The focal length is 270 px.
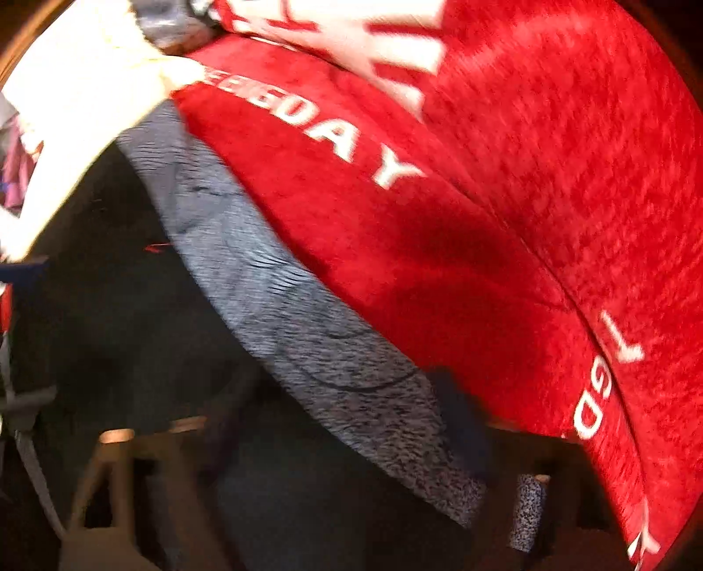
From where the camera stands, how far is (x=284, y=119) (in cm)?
15.4

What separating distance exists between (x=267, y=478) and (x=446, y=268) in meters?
0.130

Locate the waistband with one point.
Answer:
[286,316]

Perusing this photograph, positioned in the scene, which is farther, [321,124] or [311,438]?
[321,124]

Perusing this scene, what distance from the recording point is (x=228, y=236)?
0.419 feet

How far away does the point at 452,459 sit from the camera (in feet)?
0.278

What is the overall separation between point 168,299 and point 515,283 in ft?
0.610

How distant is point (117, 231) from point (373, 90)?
0.203 metres

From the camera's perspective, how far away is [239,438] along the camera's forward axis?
0.316 ft

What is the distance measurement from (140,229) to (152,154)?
53 mm

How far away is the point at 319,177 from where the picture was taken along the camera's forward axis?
0.147m

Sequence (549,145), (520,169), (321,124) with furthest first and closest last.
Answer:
1. (321,124)
2. (520,169)
3. (549,145)

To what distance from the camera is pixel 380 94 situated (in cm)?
15.9

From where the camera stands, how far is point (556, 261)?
0.425 feet

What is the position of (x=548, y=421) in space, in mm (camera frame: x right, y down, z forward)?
(111, 67, 106)

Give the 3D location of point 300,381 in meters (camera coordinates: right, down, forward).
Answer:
(-0.018, 0.034, 0.109)

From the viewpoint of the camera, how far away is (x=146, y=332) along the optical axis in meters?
0.109
